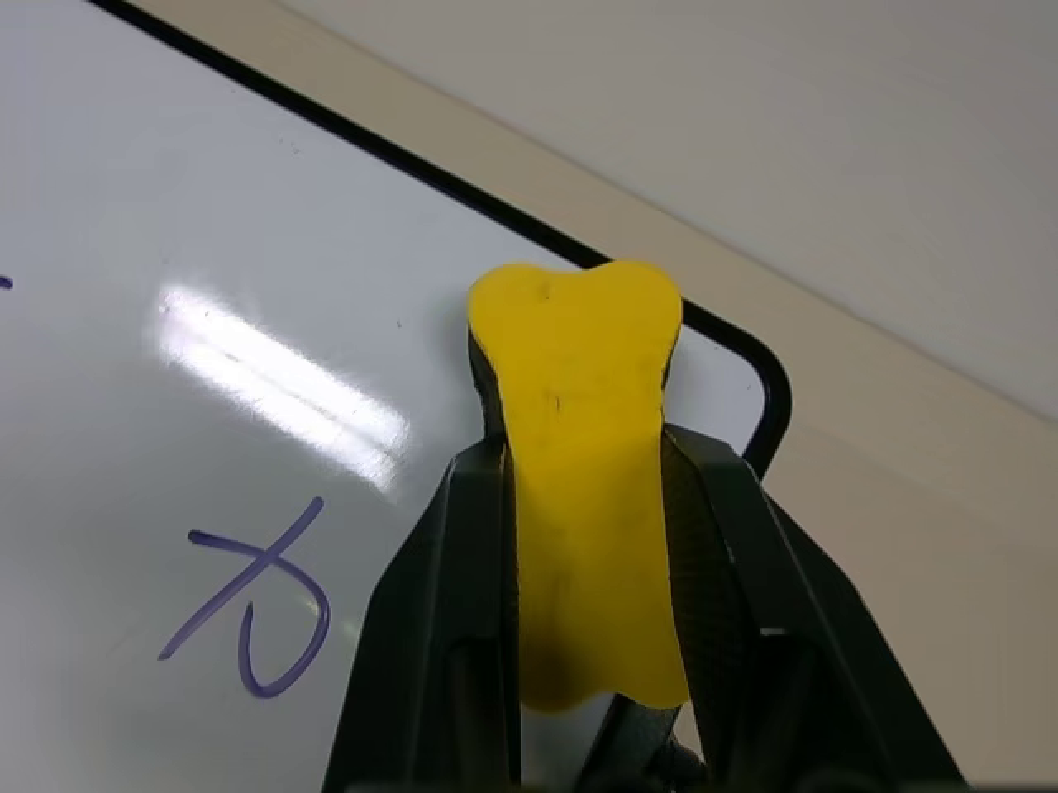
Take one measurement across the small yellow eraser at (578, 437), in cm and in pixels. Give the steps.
Physical size ≈ 6.7 cm
Edges: (574, 272), (586, 697)
Size in the image = √((586 - 574)² + (697 - 272)²) = 425 px
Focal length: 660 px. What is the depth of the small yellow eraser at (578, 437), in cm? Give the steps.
Distance from the camera = focal length × physical size / size in the image = 660 × 6.7 / 425 = 10.4 cm
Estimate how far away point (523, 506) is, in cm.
9.6
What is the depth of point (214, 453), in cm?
12.4
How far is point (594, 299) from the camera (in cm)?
11.0
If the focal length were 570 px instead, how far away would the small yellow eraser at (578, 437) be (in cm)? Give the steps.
Distance from the camera = focal length × physical size / size in the image = 570 × 6.7 / 425 = 9.0 cm
